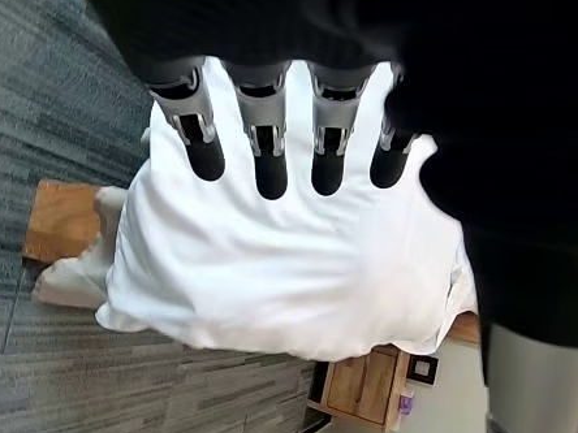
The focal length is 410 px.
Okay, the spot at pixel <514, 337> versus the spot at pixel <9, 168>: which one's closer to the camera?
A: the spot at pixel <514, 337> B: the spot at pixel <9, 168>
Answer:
A
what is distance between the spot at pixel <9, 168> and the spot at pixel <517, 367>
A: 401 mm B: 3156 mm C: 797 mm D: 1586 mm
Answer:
C
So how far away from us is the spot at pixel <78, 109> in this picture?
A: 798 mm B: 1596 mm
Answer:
A
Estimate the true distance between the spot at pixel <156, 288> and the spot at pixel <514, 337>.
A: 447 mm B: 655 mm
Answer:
A
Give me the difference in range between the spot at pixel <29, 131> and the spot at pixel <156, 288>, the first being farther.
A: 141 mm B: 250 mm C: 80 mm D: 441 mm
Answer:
B
